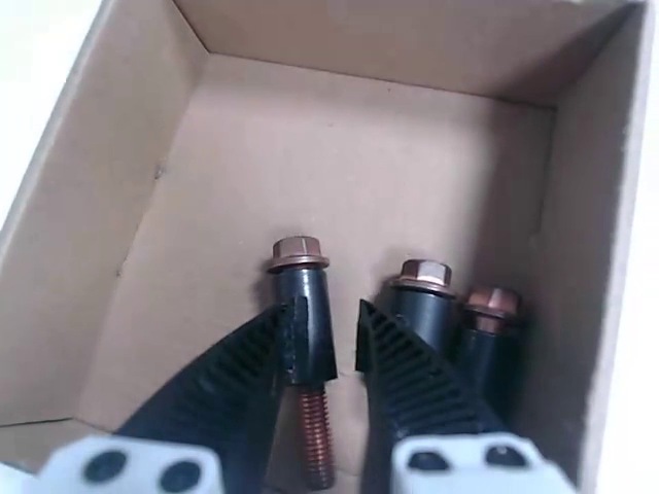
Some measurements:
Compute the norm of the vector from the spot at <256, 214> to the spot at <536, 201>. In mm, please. 98
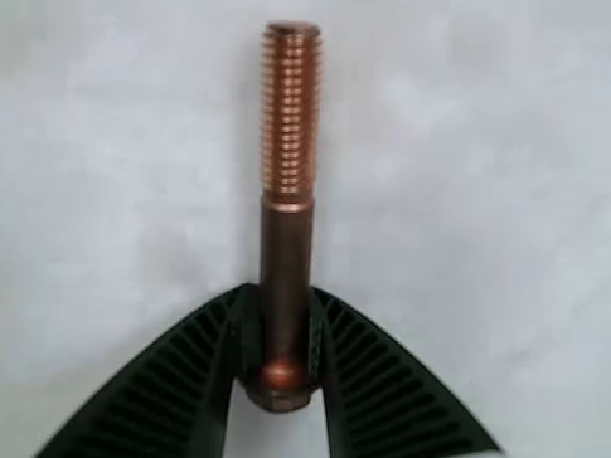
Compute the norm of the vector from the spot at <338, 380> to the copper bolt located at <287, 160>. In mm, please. 40
